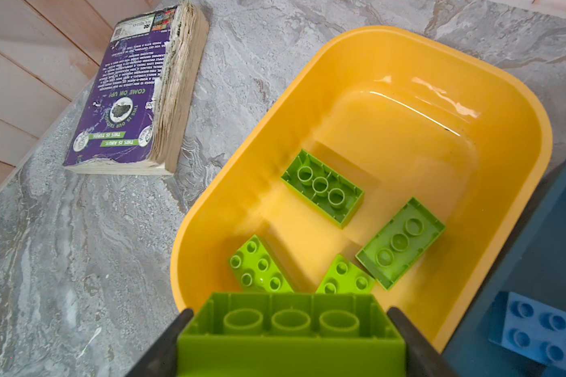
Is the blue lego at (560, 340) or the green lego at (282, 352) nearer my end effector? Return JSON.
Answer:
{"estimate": "green lego"}
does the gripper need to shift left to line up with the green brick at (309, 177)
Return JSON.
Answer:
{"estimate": false}
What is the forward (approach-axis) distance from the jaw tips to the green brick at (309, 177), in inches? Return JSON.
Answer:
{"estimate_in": 5.7}
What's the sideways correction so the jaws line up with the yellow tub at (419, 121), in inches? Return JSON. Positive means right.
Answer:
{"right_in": 4.7}
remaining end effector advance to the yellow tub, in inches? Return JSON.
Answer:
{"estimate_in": 6.7}
